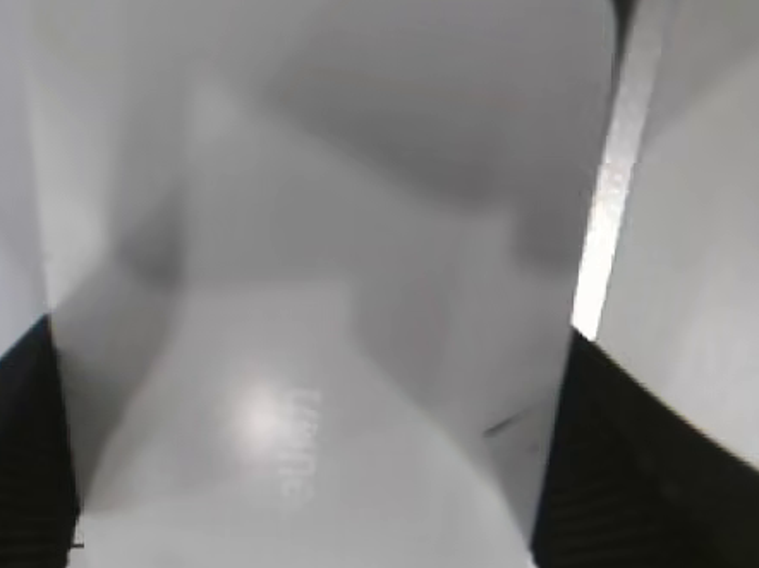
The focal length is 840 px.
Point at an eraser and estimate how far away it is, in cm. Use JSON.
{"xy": [323, 235], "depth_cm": 9.5}
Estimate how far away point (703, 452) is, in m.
0.081
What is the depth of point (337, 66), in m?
0.087
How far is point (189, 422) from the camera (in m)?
0.107
